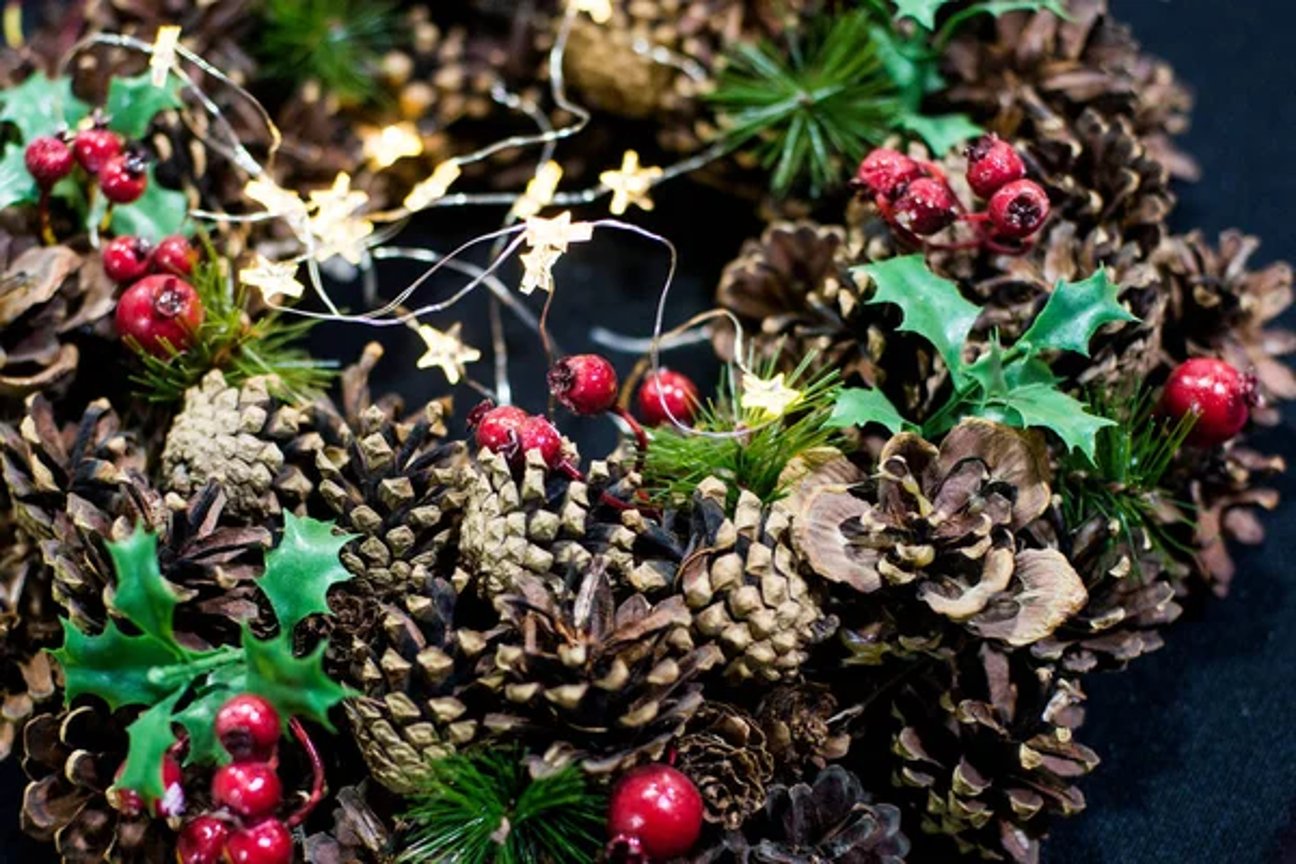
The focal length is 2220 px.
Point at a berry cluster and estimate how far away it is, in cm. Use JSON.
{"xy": [940, 204], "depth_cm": 42.6}
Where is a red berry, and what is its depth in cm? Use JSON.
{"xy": [655, 813], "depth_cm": 38.0}
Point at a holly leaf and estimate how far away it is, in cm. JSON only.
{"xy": [925, 305], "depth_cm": 41.9}
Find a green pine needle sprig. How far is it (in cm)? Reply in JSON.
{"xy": [744, 450], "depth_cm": 42.5}
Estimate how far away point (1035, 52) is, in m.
0.48
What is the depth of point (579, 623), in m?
0.39
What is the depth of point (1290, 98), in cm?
56.4
